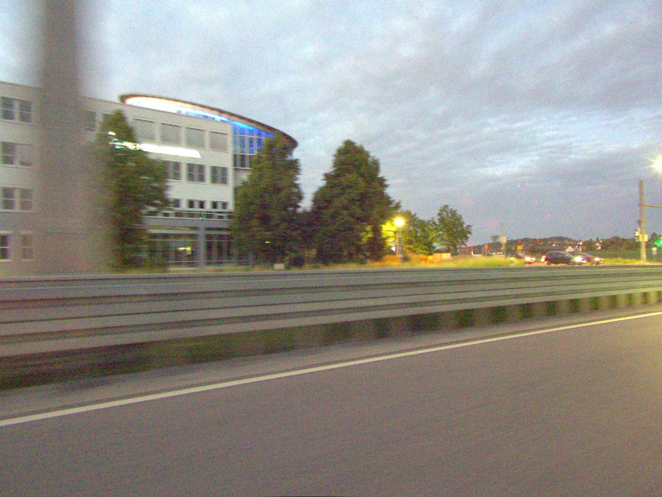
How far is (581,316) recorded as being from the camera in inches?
386

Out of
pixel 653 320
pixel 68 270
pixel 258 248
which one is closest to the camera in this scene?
pixel 68 270

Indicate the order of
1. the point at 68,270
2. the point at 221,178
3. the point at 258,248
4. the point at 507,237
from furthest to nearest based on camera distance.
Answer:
the point at 221,178 > the point at 507,237 > the point at 258,248 > the point at 68,270

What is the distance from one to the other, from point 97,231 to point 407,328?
219 inches

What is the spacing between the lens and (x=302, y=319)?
5574 millimetres

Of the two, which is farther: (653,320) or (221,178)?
(221,178)

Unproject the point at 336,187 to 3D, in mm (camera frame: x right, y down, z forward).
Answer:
(445, -5271, 36716)

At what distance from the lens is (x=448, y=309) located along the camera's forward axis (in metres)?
7.20

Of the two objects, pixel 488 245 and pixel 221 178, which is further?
pixel 488 245

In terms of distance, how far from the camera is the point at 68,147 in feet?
16.0

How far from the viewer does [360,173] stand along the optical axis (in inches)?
1532

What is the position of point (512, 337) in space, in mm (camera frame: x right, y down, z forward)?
(3100, 1470, 7146)

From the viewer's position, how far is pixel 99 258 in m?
5.05

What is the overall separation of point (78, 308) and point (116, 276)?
53cm

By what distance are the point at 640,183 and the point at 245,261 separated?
38.9m

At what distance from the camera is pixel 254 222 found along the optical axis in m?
34.1

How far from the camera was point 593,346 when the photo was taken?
6653 mm

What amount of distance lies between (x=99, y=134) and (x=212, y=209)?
3490 centimetres

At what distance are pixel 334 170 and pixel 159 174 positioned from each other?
16.5 m

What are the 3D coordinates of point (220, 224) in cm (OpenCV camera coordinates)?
(-1068, -219, 3868)

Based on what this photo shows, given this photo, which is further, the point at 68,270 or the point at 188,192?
the point at 188,192

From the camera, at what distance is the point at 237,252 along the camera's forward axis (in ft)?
134

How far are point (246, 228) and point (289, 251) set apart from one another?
34.0 ft
